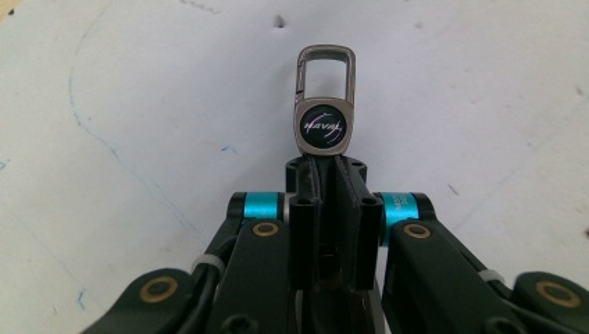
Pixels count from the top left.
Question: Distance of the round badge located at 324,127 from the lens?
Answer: around 9 centimeters

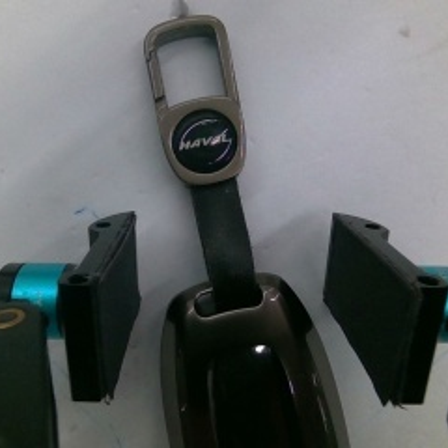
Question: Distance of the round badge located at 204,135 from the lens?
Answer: around 10 centimeters

